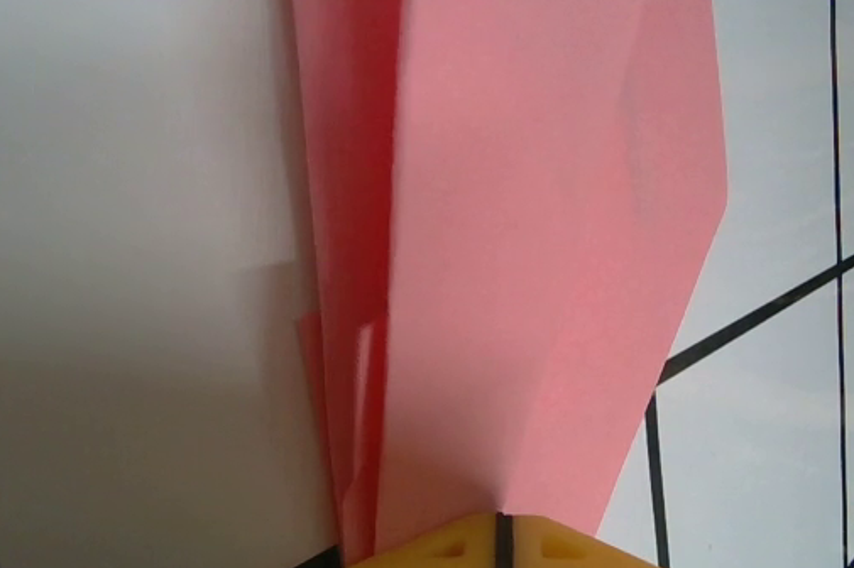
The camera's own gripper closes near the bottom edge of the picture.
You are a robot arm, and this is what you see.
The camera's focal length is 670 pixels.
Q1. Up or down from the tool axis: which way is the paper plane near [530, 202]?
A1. up

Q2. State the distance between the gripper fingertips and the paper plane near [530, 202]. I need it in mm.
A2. 49

